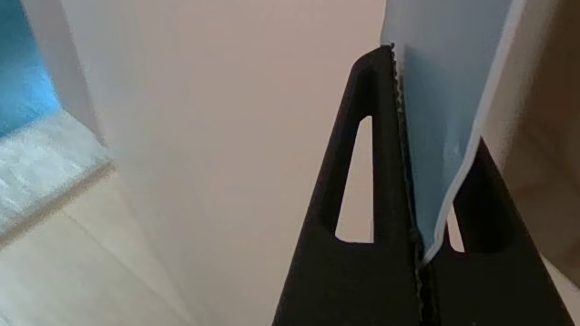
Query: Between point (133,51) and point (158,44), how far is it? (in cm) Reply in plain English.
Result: The distance of point (158,44) from point (133,51) is about 11 centimetres.
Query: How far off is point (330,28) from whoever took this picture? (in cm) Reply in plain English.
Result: The depth of point (330,28) is 27 centimetres.
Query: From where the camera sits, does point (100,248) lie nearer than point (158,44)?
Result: no
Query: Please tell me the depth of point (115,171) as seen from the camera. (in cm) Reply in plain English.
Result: The z-distance from the camera to point (115,171) is 126 centimetres.
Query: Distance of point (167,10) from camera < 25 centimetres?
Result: no
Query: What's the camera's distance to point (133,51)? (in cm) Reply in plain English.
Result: The camera is separated from point (133,51) by 64 centimetres.
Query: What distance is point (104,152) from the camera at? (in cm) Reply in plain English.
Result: Point (104,152) lies at roughly 132 centimetres from the camera.
